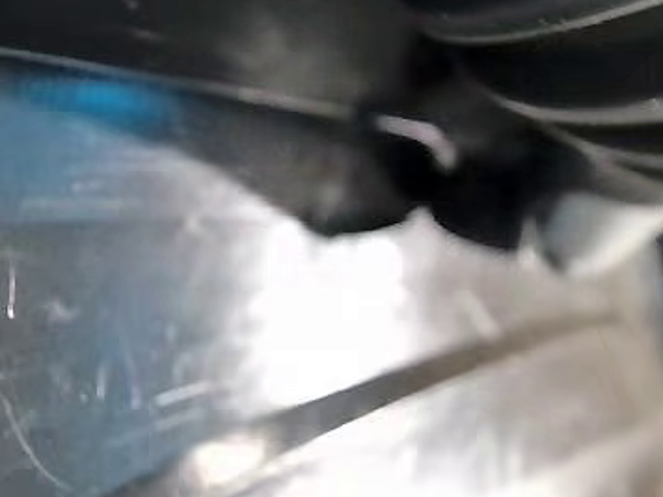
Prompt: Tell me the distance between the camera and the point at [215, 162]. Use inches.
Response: 4.3

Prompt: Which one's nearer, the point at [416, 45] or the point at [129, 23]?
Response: point at [129, 23]

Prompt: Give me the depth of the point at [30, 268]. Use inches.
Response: 3.0

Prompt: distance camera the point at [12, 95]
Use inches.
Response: 3.0

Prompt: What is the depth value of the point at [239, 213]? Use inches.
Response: 4.3

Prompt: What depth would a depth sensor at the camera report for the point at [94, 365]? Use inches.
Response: 3.2

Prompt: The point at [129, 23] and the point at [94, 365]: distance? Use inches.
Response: 2.2

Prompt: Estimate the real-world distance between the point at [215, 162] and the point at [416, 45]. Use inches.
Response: 1.8

